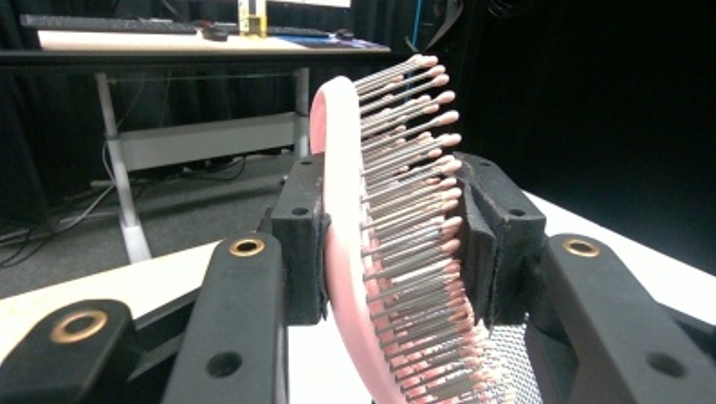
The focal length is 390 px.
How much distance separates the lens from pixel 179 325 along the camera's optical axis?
75 mm

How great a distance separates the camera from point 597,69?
109.0cm

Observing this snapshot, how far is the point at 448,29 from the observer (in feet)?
4.322

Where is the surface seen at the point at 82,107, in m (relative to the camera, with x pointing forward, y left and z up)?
(1.529, 1.069, 0.367)

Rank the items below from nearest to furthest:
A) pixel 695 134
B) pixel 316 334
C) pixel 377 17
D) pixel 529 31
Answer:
pixel 316 334
pixel 695 134
pixel 529 31
pixel 377 17

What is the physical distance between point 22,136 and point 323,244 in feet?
4.822

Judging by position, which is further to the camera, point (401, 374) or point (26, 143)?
point (26, 143)

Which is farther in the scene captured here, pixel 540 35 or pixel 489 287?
pixel 540 35

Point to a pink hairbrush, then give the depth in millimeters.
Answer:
(381, 257), 92 millimeters

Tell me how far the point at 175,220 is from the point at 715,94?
1792 millimetres

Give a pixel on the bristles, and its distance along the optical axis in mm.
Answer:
(417, 210), 97 mm

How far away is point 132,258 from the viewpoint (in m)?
1.394

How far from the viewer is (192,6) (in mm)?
1376

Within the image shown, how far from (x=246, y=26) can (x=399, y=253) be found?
1338 millimetres

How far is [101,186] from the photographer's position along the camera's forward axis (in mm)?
1745

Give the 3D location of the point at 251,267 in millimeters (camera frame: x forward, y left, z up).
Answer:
(70, 19, -12)

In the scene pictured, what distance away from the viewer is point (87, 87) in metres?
1.526

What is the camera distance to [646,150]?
103.1cm

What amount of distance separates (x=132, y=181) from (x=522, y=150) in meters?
1.665
